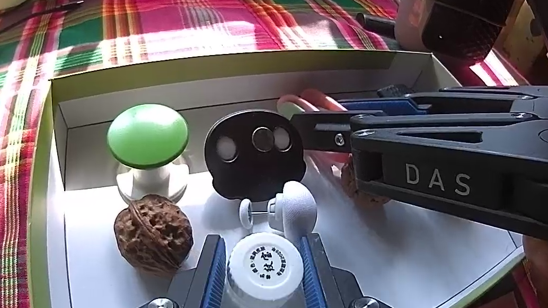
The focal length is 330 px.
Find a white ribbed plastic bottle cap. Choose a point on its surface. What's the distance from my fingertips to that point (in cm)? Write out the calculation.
Where the fingertips would meet: pixel (261, 245), depth ≈ 13.1 cm
White ribbed plastic bottle cap: pixel (263, 265), depth ≈ 11.0 cm
Forward = object depth - fingertip depth = 11.0 - 13.1 = -2.1 cm
Right of the fingertips ≈ 0.1 cm
Down from the fingertips ≈ 0.2 cm
Total distance = √(forward² + right² + down²) = √((-2.1)² + 0.1² + 0.2²) = 2.1 cm
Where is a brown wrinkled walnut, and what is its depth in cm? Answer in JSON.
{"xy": [151, 232], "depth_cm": 10.6}
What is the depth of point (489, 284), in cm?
10.1
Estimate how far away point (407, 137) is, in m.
0.080
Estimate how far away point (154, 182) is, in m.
0.134
